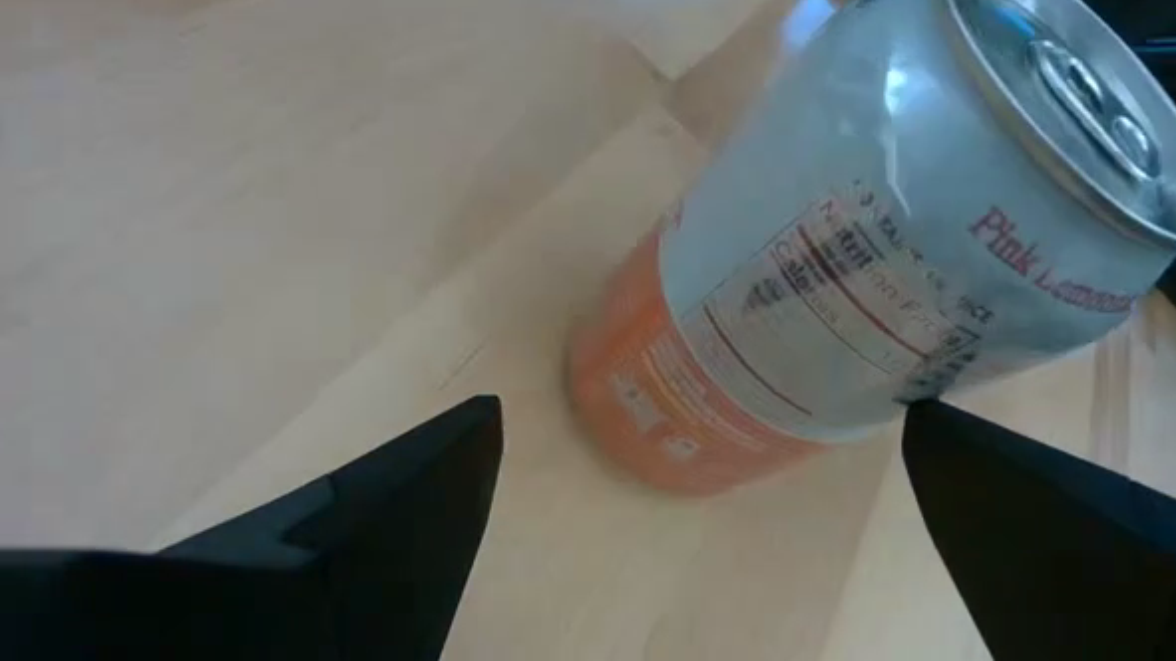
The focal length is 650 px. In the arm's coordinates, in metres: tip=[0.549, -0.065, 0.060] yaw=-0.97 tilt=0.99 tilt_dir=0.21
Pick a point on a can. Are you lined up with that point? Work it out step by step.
Can: at (874, 243)
Spot straight below the gripper: (559, 500)
Gap right in the image ≈ 0.005 m
Gap up in the image ≈ 0.017 m
Image right, in the arm's axes = (cos(yaw), sin(yaw)) = (cos(-0.97), sin(-0.97)) = (0.565, -0.825)
Image up, in the arm's axes = (-sin(yaw), cos(yaw)) = (0.825, 0.565)
Move = gap right * image right + gap up * image up = 0.005 * (0.565, -0.825) + 0.017 * (0.825, 0.565) = (0.017, 0.005) m
Goal = tip + move = (0.549, -0.065) + (0.017, 0.005) = (0.566, -0.060) m
Distance to move = sqrt(0.017^2 + 0.005^2) = 0.018 m
Lined up (within 0.02 m)? 0.018 < 0.02, so yes
